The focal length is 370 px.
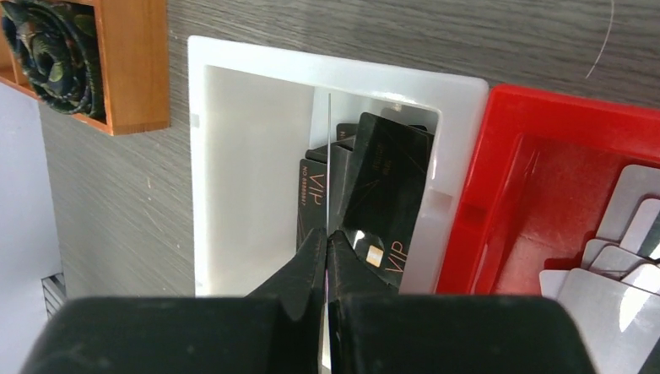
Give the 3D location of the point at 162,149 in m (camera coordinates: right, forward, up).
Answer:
(-0.147, 0.320, 0.033)

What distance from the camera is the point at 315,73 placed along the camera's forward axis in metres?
0.118

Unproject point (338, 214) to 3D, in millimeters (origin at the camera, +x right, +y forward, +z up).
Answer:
(5, 210, -16)

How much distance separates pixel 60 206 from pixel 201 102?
1.573 feet

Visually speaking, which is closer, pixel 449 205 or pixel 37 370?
pixel 37 370

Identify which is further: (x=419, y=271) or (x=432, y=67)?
(x=432, y=67)

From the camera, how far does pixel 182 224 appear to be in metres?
0.332

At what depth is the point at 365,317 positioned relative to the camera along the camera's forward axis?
33 mm

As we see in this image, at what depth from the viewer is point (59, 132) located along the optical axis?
0.439 metres

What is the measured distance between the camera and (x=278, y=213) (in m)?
0.218

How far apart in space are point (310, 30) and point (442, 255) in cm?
15.2

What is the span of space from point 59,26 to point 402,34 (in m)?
0.219

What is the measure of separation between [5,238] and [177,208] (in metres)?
0.451

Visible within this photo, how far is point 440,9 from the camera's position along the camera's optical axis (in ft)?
0.538

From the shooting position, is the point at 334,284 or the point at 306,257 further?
the point at 306,257

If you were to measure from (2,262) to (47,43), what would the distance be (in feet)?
1.780

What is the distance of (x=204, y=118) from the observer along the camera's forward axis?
0.515 ft

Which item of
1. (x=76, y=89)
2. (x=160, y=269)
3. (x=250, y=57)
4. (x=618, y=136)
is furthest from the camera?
(x=160, y=269)

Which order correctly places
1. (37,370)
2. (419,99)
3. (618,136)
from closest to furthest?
1. (37,370)
2. (618,136)
3. (419,99)

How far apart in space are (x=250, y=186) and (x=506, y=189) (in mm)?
131

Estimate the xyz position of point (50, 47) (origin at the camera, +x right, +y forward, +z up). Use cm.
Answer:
(-17.6, 23.0, 8.7)

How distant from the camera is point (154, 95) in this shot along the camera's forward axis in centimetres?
28.3

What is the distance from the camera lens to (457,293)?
0.108m
